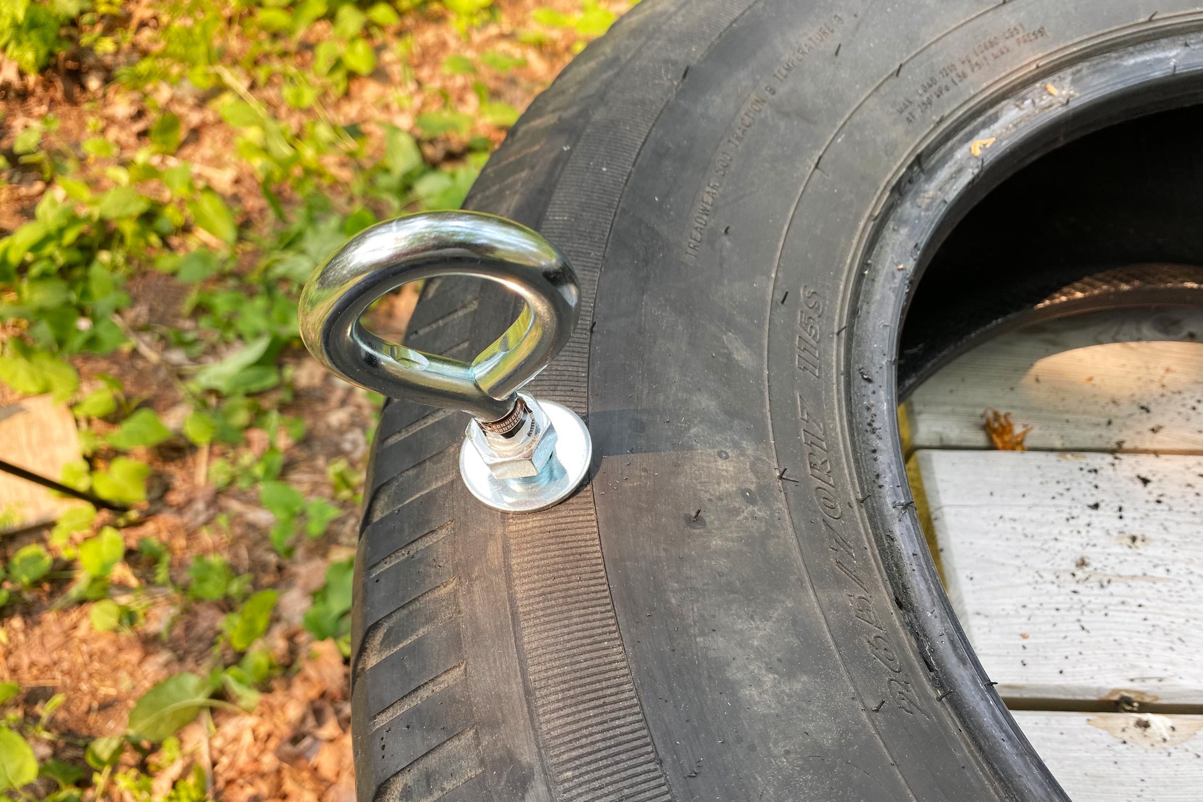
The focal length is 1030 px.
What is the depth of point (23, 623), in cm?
57.3
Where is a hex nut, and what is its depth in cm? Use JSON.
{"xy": [516, 446], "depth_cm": 33.4}
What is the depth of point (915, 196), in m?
0.413
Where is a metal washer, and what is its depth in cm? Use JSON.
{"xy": [546, 480], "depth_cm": 34.7}
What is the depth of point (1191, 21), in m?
0.429
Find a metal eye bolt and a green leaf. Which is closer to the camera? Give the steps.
Metal eye bolt: at (485, 385), depth ≈ 30.5 cm
Green leaf: at (169, 706), depth ≈ 52.4 cm
Comparison: 30.5 < 52.4
Answer: metal eye bolt
